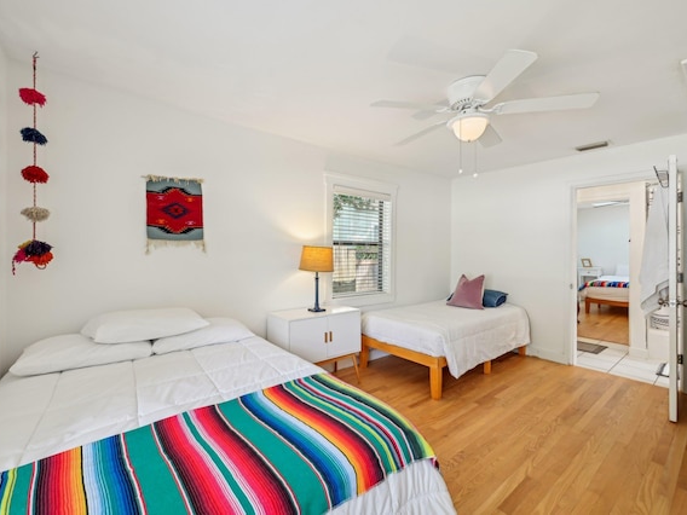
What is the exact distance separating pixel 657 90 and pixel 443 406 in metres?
2.79

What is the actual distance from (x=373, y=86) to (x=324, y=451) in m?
2.12

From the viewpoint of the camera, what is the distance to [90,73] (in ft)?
6.68

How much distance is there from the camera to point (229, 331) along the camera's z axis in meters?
2.28

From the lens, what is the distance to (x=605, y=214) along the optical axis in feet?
26.1

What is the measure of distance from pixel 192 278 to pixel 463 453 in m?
2.36

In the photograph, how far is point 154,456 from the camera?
102 cm

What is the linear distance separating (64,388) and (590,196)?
628 cm

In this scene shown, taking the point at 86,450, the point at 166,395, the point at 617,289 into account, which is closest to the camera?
the point at 86,450

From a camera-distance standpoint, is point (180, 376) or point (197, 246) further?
point (197, 246)

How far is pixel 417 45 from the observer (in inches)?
69.5

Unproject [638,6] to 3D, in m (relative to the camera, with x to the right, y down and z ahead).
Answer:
(1.32, -1.13, 1.52)

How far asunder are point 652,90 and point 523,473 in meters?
2.67

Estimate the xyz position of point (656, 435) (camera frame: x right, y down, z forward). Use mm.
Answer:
(2217, 1271, 2401)

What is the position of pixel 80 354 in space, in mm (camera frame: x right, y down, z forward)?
(-1482, 547, 1752)

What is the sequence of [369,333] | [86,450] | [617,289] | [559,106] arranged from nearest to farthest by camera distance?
[86,450] → [559,106] → [369,333] → [617,289]

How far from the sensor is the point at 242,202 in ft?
9.43

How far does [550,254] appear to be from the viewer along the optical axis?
397 cm

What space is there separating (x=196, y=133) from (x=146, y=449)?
2.34 meters

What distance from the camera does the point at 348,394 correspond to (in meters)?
1.52

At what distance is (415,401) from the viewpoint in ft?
9.45

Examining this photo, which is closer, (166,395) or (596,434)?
(166,395)
